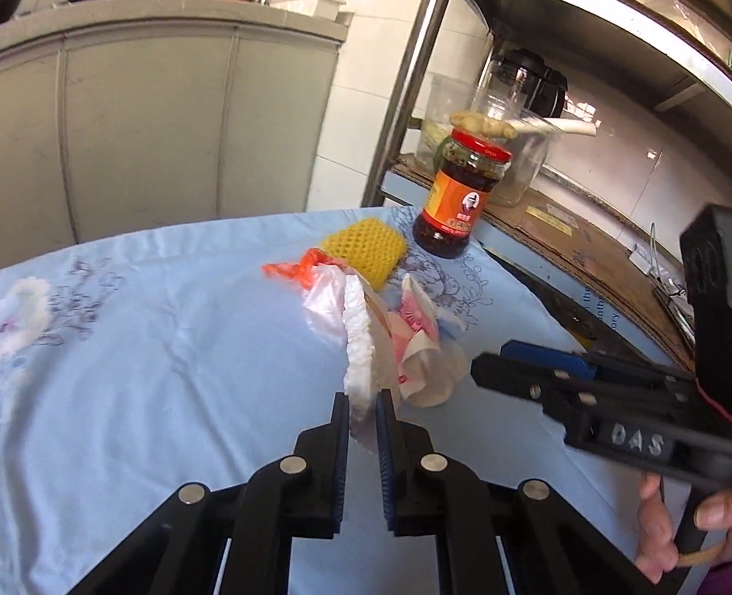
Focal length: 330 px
At what distance from the camera does the point at [482, 225] appear?
1) 225 mm
2) 437 mm
3) 846 mm
4) 1639 mm
2

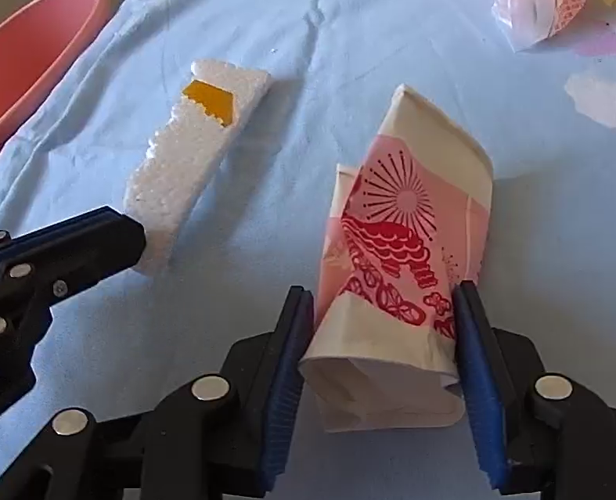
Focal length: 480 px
At what distance from the camera does the point at [449, 332] appear?
1) 210 mm
2) 110 mm
3) 402 mm
2

